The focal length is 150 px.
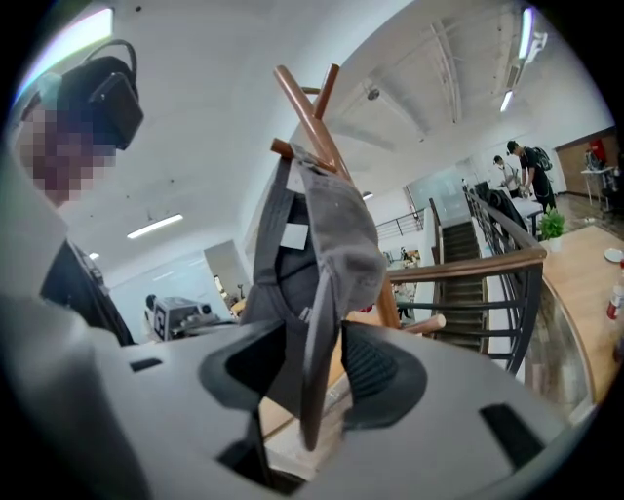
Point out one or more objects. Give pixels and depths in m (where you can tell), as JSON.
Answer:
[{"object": "wooden coat rack", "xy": [306, 113], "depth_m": 0.207}, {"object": "railing", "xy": [487, 263]}, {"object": "grey cap", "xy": [323, 245]}]

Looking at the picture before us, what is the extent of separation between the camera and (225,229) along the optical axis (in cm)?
380.0

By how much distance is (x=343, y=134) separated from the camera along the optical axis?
3.32 m

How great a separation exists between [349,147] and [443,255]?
4622 millimetres

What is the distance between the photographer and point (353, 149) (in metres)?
4.07

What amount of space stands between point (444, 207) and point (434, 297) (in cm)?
410.6

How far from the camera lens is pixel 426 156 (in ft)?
13.18

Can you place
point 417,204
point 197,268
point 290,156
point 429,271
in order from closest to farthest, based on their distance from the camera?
point 290,156 → point 429,271 → point 197,268 → point 417,204

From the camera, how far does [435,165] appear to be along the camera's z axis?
4.07 m

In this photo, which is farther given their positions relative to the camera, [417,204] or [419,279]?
[417,204]

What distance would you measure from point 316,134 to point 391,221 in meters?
6.79

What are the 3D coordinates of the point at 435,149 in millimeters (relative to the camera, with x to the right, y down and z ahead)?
(4319, -3455, 3655)

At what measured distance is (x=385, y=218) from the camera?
20.003 feet

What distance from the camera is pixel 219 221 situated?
3720 mm

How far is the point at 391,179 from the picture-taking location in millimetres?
5576

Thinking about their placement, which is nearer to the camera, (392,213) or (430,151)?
(430,151)

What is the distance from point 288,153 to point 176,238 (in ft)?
15.14

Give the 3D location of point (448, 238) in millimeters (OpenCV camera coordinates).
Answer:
(4821, -342, 4064)
